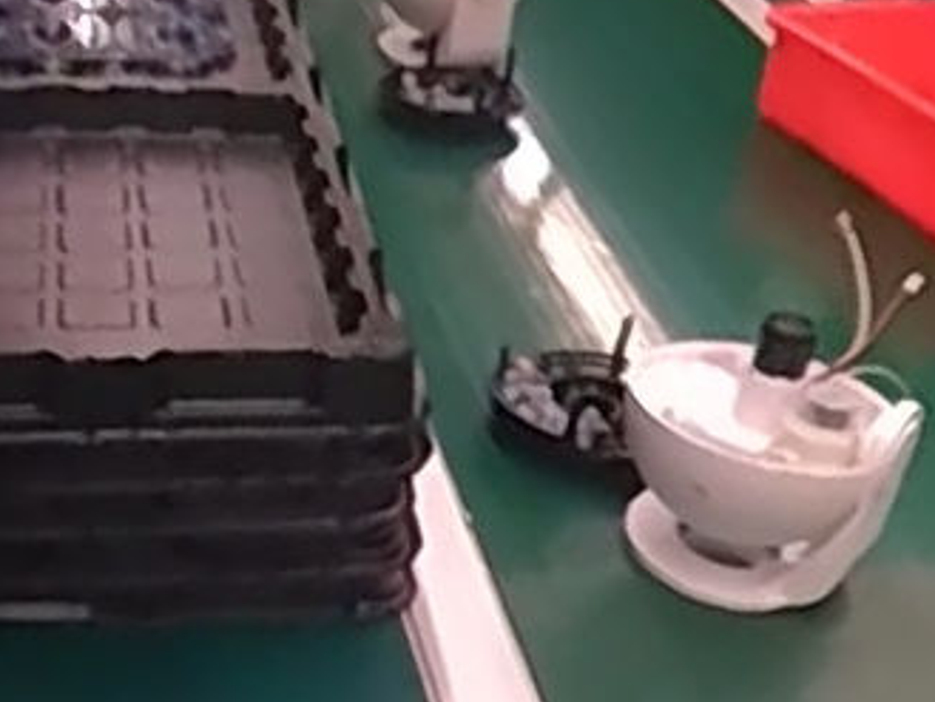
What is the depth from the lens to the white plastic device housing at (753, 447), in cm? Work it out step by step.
Edge pixels: (625, 433), (922, 433)
Physical size parallel to the image plane ≈ 12.9 cm
Size in the image = 922 − 625 = 297 px
Focal length ≈ 1620 px
Distance = focal length × physical size / size in the image = 1620 × 12.9 / 297 = 70.4 cm
